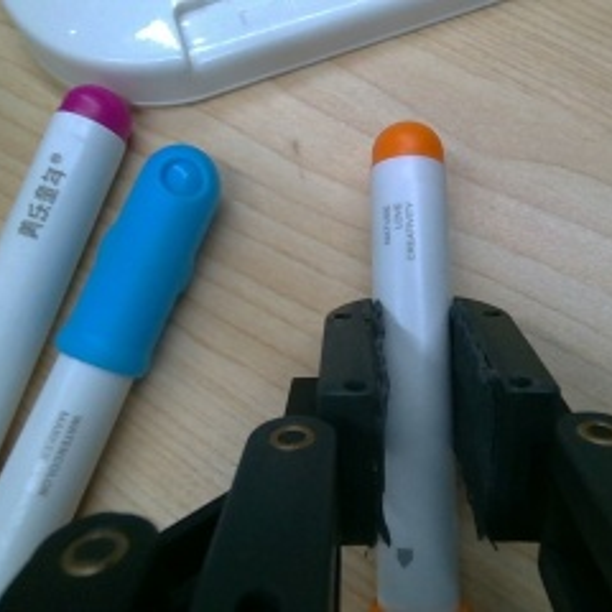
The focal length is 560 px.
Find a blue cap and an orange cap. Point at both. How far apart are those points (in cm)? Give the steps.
Blue cap: pixel (144, 269), depth: about 10.7 cm
Orange cap: pixel (406, 138), depth: about 9.3 cm
Offset across the image: about 5.4 cm
Depth offset = 10.7 - 9.3 = 1.4 cm
Straight-line distance = sqrt(offset across the image^2 + depth offset^2) = sqrt(5.4^2 + 1.4^2) = 5.6 cm
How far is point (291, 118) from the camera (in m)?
0.128
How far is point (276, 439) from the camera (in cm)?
6.7
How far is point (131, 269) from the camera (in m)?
0.107
